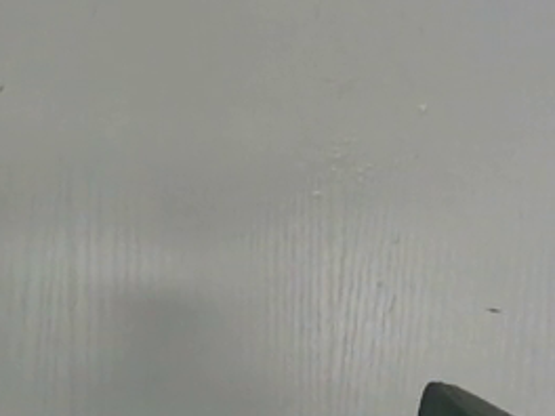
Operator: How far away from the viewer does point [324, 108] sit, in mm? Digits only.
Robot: 330
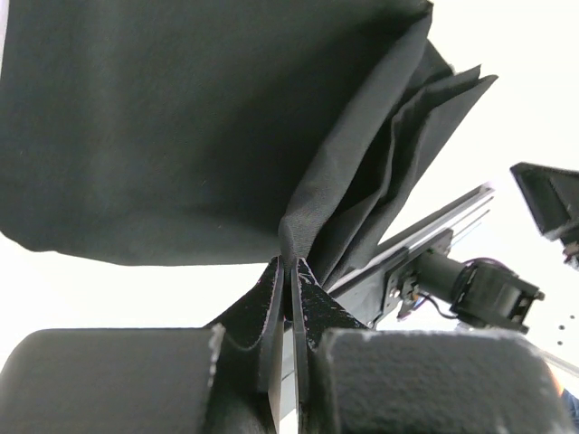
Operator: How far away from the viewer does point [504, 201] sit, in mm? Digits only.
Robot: 721
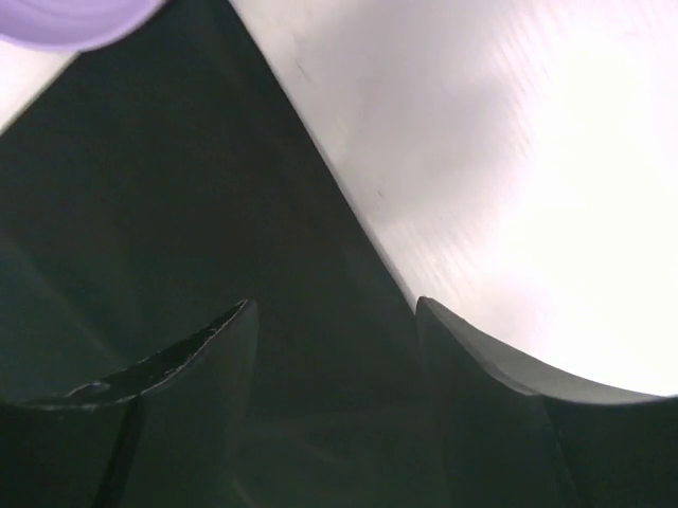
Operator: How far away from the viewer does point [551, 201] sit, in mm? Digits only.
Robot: 185
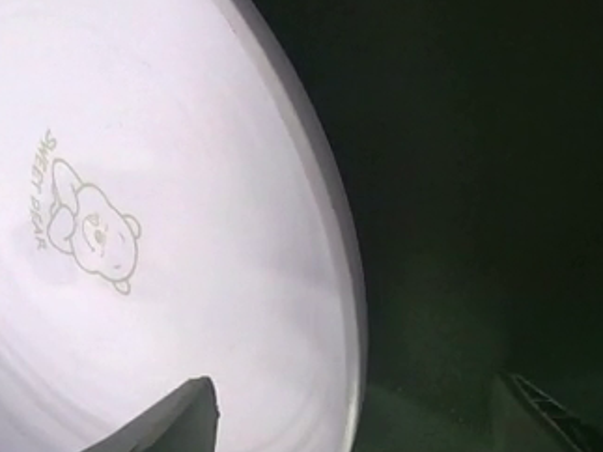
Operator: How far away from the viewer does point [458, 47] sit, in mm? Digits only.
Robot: 134
